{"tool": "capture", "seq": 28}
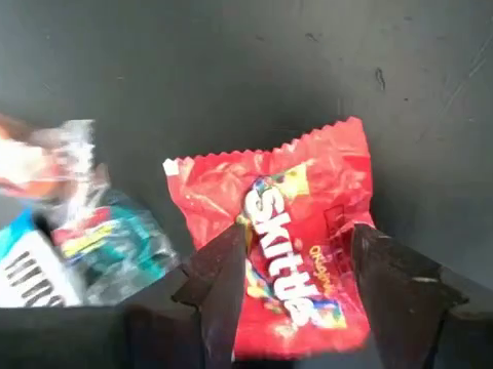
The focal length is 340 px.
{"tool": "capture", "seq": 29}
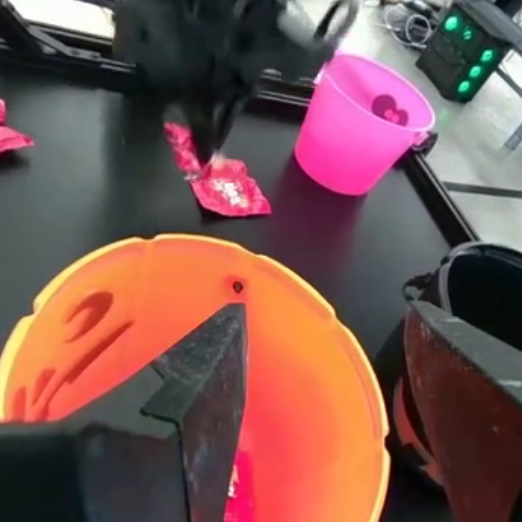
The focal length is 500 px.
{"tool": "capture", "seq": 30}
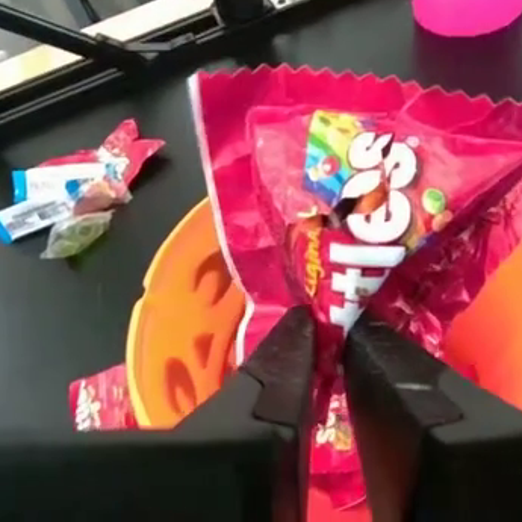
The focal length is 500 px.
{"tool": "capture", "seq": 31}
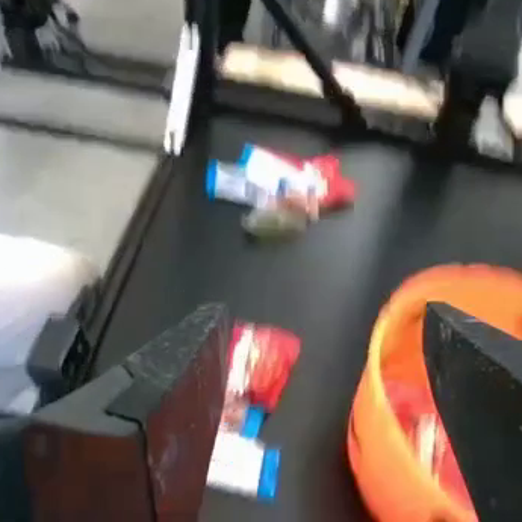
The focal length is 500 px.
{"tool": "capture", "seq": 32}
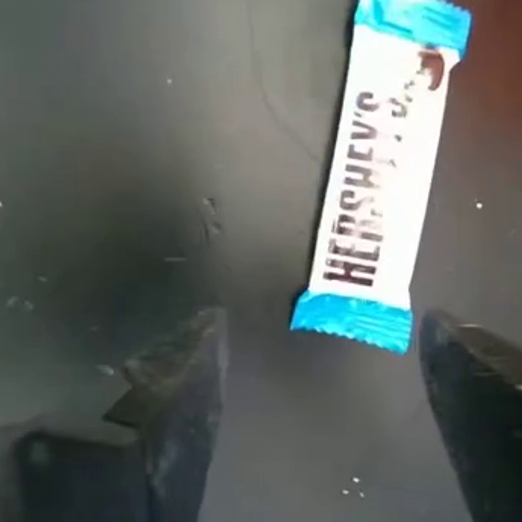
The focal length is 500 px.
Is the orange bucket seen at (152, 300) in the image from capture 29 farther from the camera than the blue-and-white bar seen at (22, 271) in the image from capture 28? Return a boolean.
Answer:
true
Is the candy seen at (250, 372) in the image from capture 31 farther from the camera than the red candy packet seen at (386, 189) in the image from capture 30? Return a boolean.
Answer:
true
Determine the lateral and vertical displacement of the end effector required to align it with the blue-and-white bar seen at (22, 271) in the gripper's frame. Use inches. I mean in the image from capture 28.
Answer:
left 3.7, down 0.5
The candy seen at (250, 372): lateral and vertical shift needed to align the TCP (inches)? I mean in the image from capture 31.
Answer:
left 1.4, down 7.1
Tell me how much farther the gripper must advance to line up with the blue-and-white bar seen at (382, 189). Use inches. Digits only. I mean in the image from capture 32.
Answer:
1.5
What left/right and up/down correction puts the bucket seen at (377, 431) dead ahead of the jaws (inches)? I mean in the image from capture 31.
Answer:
right 1.9, down 5.9
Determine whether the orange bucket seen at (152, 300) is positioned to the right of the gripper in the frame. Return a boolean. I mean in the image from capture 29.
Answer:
false
